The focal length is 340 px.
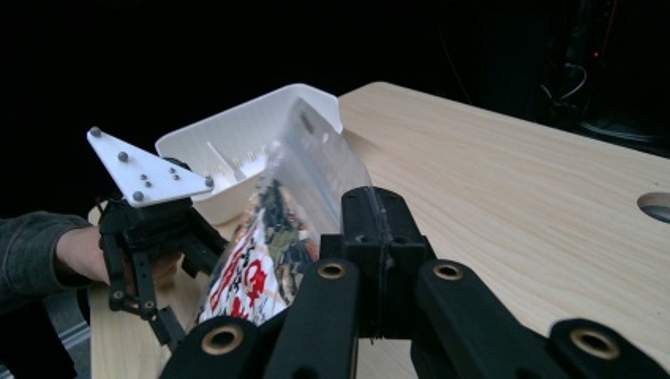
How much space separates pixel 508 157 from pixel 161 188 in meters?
0.40

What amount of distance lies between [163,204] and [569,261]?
1.158 ft

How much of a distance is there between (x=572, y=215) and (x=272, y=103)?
1.419 feet

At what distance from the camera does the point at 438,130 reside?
1.757 feet

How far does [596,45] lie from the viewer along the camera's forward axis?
4.679 ft

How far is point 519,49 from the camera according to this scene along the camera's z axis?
1253 millimetres

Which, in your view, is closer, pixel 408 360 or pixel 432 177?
pixel 408 360

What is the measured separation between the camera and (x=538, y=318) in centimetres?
26.7

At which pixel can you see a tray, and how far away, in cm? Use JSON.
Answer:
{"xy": [237, 135], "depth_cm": 53.8}

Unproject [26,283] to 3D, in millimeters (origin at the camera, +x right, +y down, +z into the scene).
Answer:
(-295, 90, 326)

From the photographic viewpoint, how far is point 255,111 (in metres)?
0.54

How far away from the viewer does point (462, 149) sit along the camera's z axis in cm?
47.9

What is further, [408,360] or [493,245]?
[493,245]

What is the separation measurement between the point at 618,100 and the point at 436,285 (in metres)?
1.87

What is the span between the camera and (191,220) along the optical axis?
1.015 ft

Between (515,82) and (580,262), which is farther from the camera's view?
(515,82)

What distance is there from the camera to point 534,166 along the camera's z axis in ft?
1.36

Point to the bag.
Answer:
(275, 213)

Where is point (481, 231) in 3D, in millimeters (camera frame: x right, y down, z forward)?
(150, 43, 351)
